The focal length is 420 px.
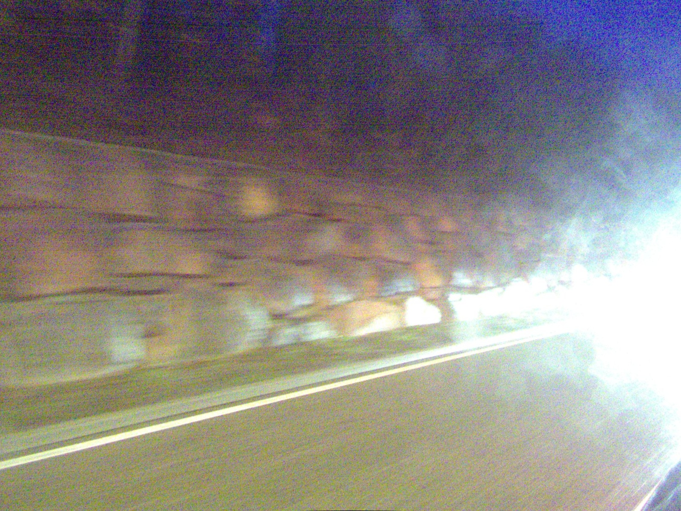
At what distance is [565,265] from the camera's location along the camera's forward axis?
37.9 ft

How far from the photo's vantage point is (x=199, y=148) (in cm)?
941

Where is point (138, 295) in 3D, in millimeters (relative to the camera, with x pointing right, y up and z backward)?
(-2348, -450, -5008)

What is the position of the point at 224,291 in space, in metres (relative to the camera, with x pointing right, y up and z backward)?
(-1.51, -0.45, -5.57)

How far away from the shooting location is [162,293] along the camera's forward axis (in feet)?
17.0

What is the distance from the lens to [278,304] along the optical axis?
19.6 feet

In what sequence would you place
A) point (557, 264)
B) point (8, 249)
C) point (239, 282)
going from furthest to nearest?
1. point (557, 264)
2. point (239, 282)
3. point (8, 249)

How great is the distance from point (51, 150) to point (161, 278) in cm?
169

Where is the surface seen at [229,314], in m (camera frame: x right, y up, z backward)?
(-1.41, -0.72, -5.43)

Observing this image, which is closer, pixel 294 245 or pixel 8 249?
pixel 8 249

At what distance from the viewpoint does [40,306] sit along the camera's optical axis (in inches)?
171

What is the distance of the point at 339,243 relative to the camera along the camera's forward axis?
6.80 metres

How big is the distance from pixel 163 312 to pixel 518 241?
8.32 m

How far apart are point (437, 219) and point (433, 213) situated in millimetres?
158

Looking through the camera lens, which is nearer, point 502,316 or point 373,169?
point 502,316

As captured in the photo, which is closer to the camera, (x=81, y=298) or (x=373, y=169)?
(x=81, y=298)

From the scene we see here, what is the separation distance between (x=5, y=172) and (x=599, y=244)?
14278 mm

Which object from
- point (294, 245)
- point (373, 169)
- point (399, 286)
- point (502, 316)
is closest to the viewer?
point (294, 245)

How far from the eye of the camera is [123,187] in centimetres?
492

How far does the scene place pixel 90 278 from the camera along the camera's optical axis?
182 inches

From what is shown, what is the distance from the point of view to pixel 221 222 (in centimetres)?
562

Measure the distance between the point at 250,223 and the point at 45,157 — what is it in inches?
94.5

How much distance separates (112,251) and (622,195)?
26.8 meters
